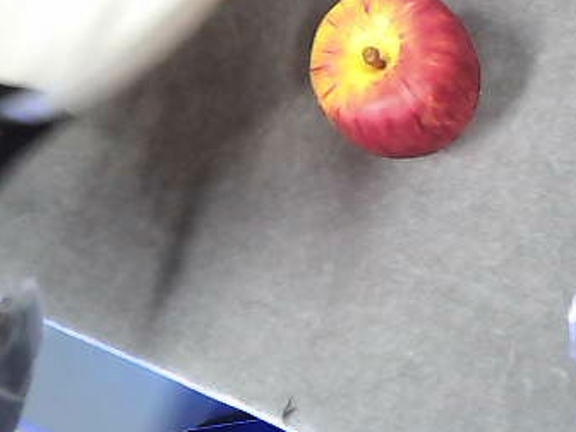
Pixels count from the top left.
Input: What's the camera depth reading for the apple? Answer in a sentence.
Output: The apple sits about 30.1 cm away.
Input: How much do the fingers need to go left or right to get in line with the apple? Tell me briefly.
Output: 3.3 cm to the right.
